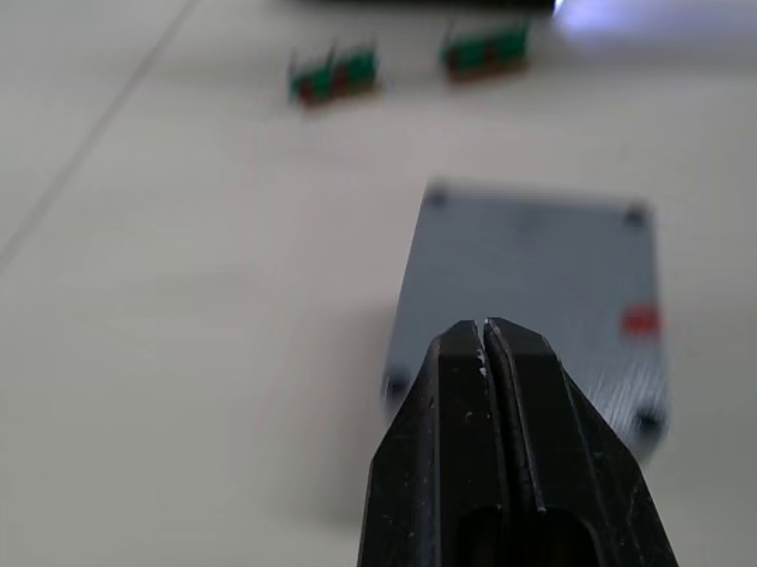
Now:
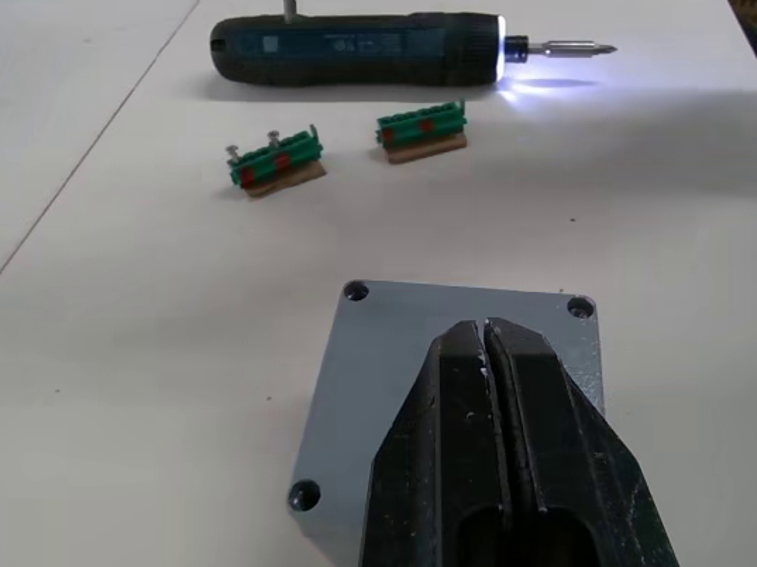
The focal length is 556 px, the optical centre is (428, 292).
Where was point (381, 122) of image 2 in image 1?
[442, 40]
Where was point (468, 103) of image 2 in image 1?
[531, 24]
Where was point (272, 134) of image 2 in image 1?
[331, 50]
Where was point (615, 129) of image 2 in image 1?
[680, 53]
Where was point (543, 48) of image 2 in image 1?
out of view
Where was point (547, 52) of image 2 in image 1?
out of view
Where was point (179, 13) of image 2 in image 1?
out of view
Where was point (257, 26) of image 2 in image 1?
out of view
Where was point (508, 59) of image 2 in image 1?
out of view
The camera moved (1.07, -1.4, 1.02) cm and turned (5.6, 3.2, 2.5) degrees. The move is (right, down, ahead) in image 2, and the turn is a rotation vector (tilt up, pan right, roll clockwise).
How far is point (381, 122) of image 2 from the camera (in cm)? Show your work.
In image 1: (442, 40)
Lens distortion: small
Corrected for the turn = (442, 40) rotated by (-5.6, -3.2, -2.5) degrees = (402, 103)
Disparity in x = 402 - 381 = 21 px
Pixels from centre = 402 - 428 = -26 px
Depth = (focal length * move right - pixels from centre * move ahead) / disparity = (556 * 1.07 - (-26) * 1.02) / 21 = (594.92 - (-26.52)) / 21 = 621.44 / 21 = 29.6 cm
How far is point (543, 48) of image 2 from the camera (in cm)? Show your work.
In image 1: out of view, so can't triangulate
Estimated depth: about 33.5 cm
